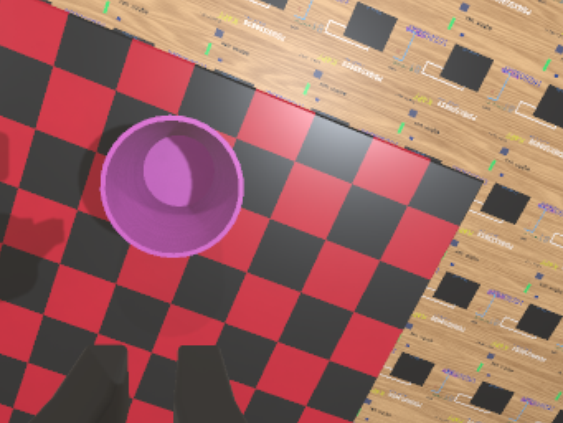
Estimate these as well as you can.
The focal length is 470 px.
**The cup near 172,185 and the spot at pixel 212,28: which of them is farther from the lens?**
the spot at pixel 212,28

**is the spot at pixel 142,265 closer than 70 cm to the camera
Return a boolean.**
true

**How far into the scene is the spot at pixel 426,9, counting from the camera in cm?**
123.3 cm

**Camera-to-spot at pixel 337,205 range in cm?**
39.1 cm

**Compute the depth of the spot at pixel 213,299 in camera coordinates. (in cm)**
39.1 cm

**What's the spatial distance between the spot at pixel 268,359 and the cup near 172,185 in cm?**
17.3 cm

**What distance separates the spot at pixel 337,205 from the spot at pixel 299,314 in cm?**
9.8 cm

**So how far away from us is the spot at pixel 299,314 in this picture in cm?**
40.6 cm

